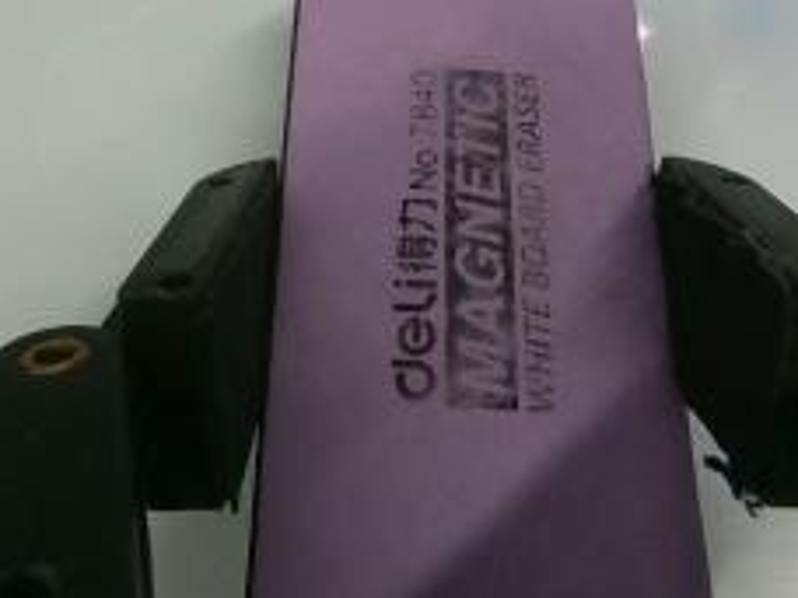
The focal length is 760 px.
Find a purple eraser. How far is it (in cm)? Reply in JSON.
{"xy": [481, 466], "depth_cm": 7.8}
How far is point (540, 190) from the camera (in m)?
0.091
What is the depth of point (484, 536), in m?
0.075
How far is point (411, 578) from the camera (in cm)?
7.3
